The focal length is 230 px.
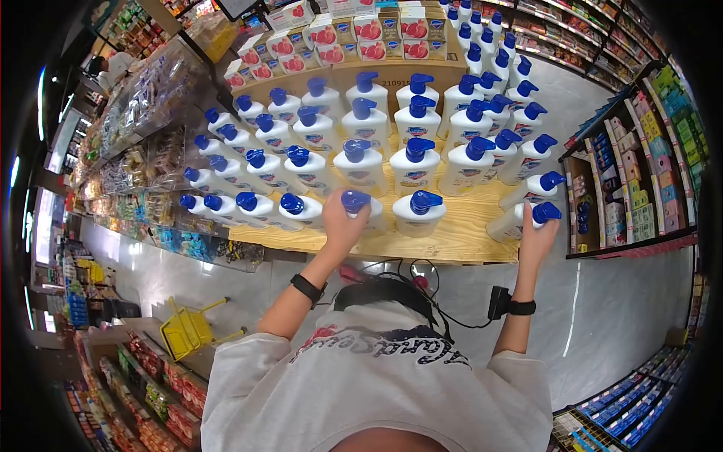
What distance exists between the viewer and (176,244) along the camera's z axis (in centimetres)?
103.4

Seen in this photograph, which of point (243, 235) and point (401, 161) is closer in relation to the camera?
point (401, 161)

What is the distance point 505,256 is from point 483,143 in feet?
1.142

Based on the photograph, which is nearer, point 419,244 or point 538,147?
point 538,147

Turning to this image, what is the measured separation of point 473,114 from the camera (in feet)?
1.346

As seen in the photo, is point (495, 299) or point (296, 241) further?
point (296, 241)

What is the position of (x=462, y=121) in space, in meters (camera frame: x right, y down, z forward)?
(0.215, -0.225, 0.437)

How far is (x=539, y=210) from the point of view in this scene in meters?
0.346

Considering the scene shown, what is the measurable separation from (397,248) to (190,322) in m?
1.321

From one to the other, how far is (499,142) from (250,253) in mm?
1043

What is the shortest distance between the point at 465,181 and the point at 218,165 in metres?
0.601

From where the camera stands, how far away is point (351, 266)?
144.0 centimetres

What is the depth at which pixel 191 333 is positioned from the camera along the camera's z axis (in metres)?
1.000

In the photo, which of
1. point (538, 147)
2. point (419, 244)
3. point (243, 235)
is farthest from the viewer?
point (243, 235)

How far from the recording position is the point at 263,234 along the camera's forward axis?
691mm

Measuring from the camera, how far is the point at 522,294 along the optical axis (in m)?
0.347

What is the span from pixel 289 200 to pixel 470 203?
47.4 centimetres

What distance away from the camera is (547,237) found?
0.335 m

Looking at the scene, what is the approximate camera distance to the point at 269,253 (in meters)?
0.996

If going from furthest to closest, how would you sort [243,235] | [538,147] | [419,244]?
[243,235] → [419,244] → [538,147]

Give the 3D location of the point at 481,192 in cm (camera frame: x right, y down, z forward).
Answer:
(33.8, -9.1, 60.1)

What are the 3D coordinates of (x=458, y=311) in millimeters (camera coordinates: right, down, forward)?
(641, 587, 1397)

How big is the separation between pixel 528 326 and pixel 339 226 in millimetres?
419
